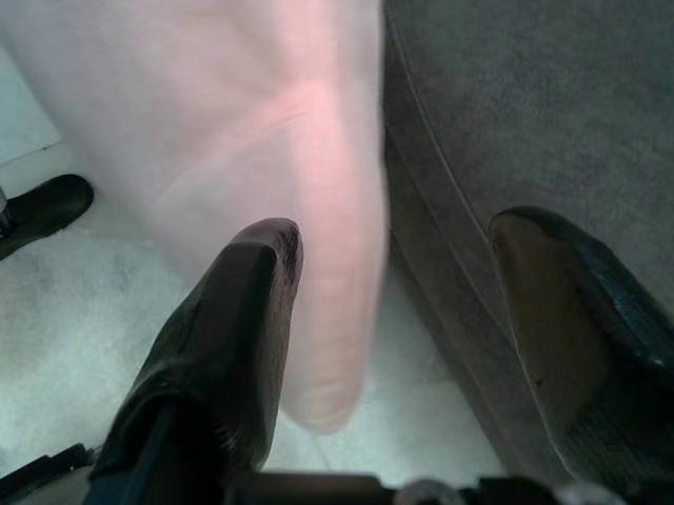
Question: Please tell me the depth of the spot at <418, 127> as seen from the camera. Use millimeters.
Answer: Around 346 mm.

Question: distance from camera to the spot at <124, 323>? Use millimeters.
Answer: Around 625 mm.

Question: how far is it the spot at <662, 116> to the spot at <134, 315>
Use millimeters.
Answer: Around 658 mm.

Question: Depth order question: does the spot at <662, 116> come after the spot at <591, 307> going away from the camera? (Y/N)
Answer: Y.

Question: The spot at <622, 28> and the spot at <134, 315>: which of them is farther from the lens?
Answer: The spot at <134, 315>.

Question: How far does the spot at <591, 307> sit from the spot at <124, 323>? Use millimeters.
Answer: Around 671 mm.

